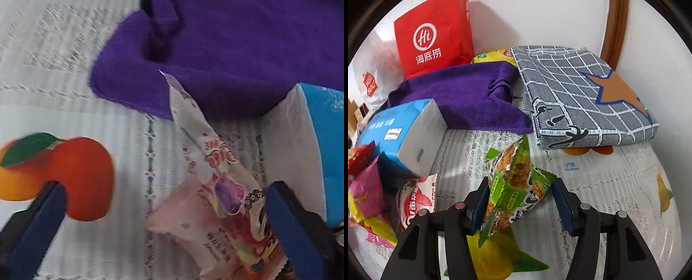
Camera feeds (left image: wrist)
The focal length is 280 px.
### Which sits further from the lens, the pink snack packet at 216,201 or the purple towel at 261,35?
purple towel

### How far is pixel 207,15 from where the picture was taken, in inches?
9.4

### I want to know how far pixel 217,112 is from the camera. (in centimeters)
18.1

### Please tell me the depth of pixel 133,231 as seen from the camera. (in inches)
5.9

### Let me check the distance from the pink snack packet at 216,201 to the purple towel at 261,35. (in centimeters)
18.5

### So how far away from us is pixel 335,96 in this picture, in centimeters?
14.6

